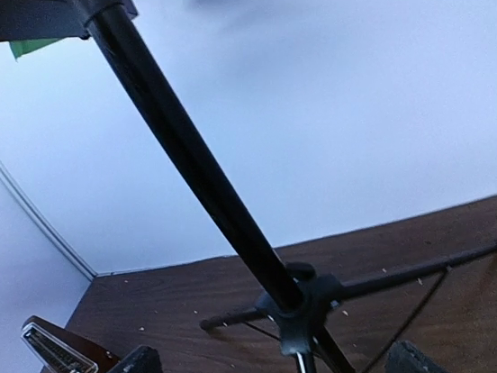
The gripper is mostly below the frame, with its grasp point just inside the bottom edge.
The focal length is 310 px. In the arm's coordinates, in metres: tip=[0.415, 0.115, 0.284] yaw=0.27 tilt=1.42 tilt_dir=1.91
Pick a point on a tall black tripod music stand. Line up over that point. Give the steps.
Tall black tripod music stand: at (297, 299)
Where the gripper would land: below the picture
Offset right in the picture ~ -0.012 m
Offset up in the picture ~ 0.082 m
Picture right, in the arm's axes = (cos(yaw), sin(yaw)) = (cos(0.27), sin(0.27)) = (0.964, 0.267)
Picture up, in the arm's axes = (-sin(yaw), cos(yaw)) = (-0.267, 0.964)
Move = offset right * picture right + offset up * picture up = -0.012 * (0.964, 0.267) + 0.082 * (-0.267, 0.964) = (-0.033, 0.076) m
Target = tip + move = (0.415, 0.115) + (-0.033, 0.076) = (0.382, 0.191) m
Length of the move = sqrt((-0.033)**2 + 0.076**2) = 0.083 m
Lined up to begin with (within 0.02 m)? 0.083 >= 0.02, so no
